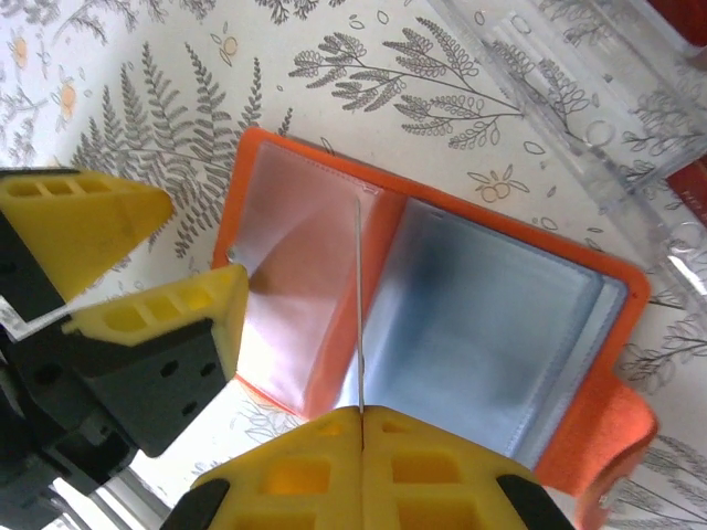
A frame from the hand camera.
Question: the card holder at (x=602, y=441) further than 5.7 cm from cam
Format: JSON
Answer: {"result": true}

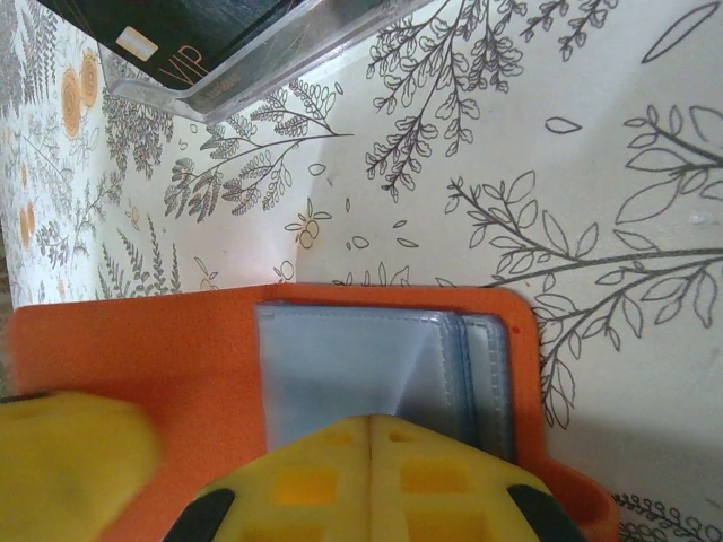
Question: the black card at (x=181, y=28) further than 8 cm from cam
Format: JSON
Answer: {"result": true}

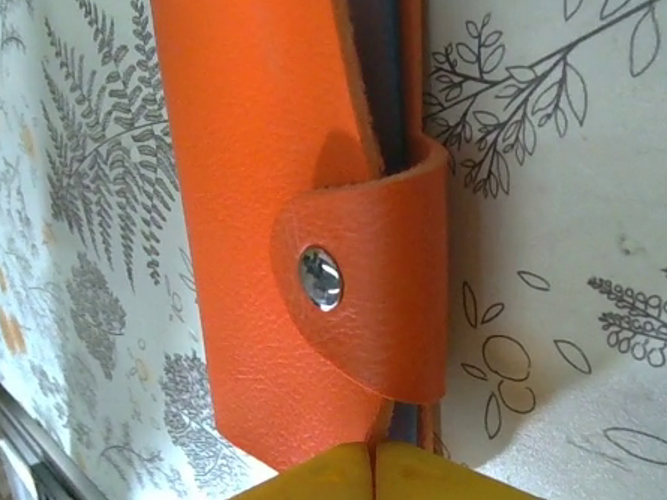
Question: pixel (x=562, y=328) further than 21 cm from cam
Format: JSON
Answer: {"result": false}

